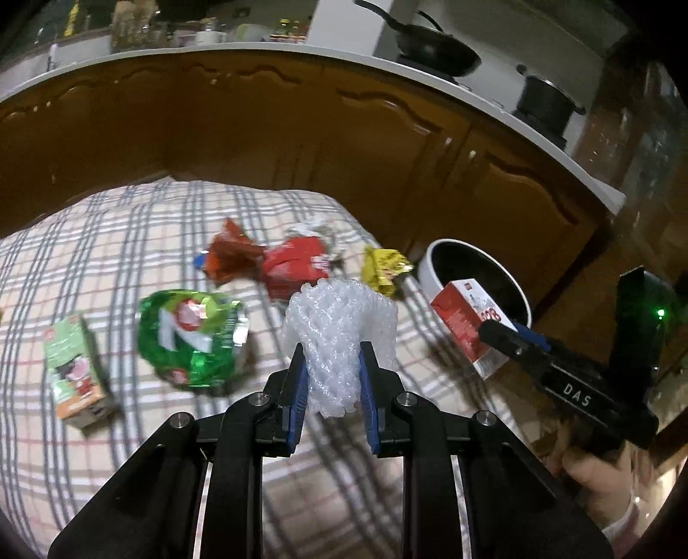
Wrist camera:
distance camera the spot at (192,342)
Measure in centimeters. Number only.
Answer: 16
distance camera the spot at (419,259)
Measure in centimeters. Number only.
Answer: 79
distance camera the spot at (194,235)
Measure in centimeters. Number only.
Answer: 29
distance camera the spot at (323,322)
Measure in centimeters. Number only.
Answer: 12
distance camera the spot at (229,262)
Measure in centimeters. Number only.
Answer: 25
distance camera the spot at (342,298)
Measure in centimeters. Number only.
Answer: 13
